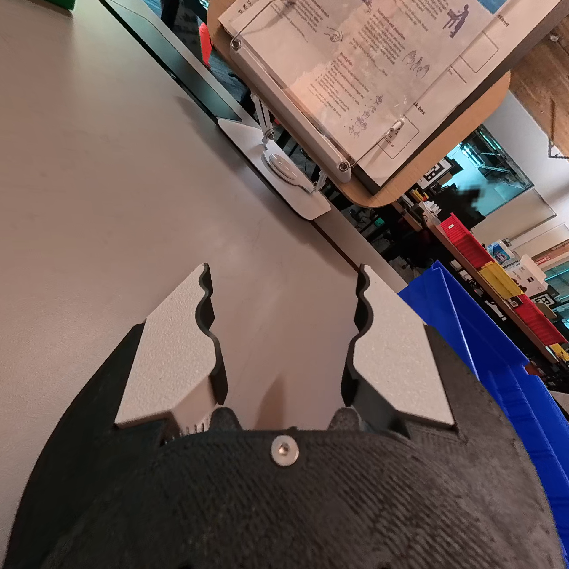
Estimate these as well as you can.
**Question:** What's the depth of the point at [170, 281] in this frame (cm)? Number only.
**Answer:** 17.7

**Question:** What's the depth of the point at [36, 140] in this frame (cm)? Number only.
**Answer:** 17.2

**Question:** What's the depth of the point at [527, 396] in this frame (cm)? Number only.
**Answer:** 32.2

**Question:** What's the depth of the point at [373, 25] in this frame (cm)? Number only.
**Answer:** 28.4

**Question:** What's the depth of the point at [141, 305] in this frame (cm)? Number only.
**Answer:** 15.4

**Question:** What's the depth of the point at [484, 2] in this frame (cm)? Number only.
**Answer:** 27.4

